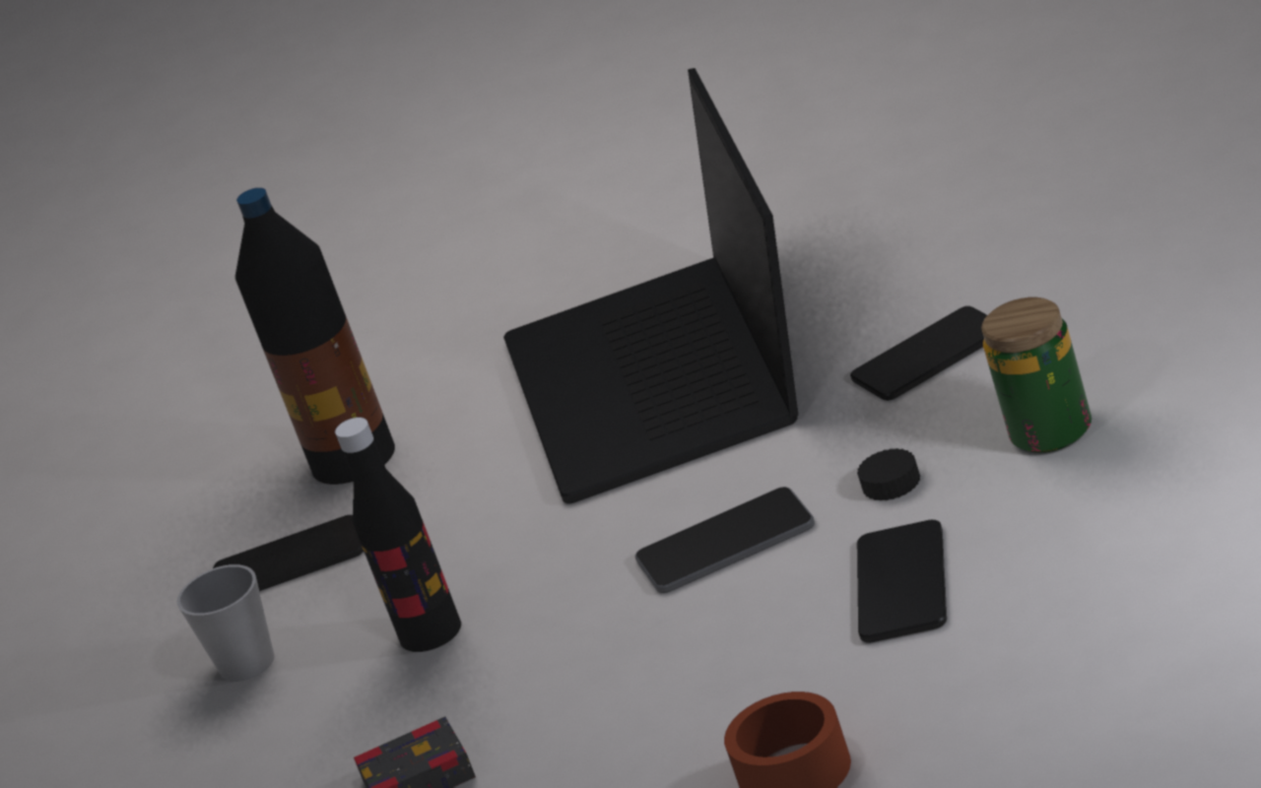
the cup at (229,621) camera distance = 3.54 meters
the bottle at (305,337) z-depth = 3.75 meters
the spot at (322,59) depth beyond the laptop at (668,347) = 0.85 meters
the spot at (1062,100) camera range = 4.08 meters
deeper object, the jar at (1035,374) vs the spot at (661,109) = the spot at (661,109)
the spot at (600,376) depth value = 3.85 meters
